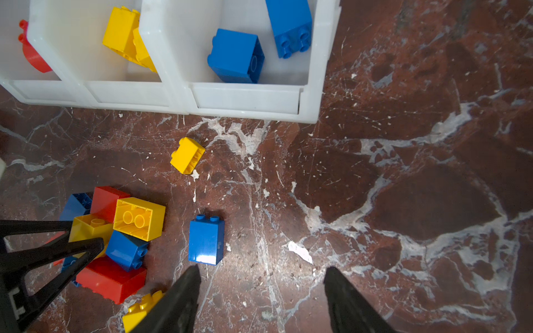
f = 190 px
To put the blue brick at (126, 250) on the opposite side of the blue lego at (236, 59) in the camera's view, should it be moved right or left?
Right.
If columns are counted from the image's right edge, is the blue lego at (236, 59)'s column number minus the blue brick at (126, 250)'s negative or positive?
Negative.
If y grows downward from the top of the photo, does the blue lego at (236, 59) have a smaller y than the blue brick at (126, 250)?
Yes.
